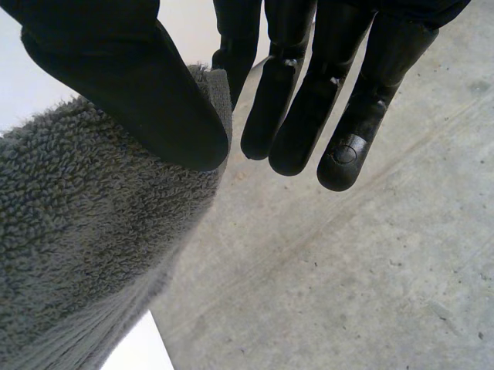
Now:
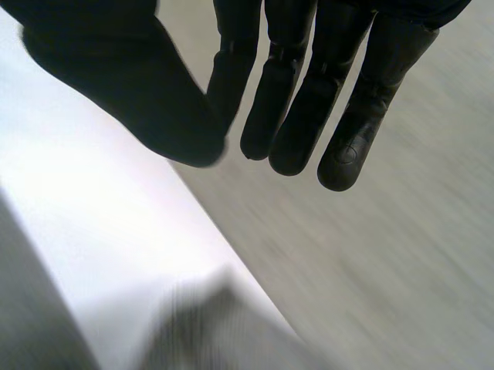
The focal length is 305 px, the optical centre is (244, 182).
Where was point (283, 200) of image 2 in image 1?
[237, 358]
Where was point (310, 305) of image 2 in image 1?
out of view
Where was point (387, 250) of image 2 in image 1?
out of view
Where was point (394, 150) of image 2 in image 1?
[331, 330]
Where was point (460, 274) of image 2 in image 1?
out of view
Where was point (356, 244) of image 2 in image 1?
out of view
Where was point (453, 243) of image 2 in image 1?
out of view
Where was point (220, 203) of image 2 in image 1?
[182, 349]
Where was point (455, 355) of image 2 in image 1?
out of view
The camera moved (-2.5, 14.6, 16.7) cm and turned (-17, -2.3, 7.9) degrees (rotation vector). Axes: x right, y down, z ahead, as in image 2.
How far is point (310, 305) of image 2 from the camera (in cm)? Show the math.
Match in image 1: out of view, so can't triangulate
Estimated depth ≈ 58.2 cm
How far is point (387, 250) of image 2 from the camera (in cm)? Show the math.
Match in image 1: out of view, so can't triangulate
Estimated depth ≈ 54.1 cm
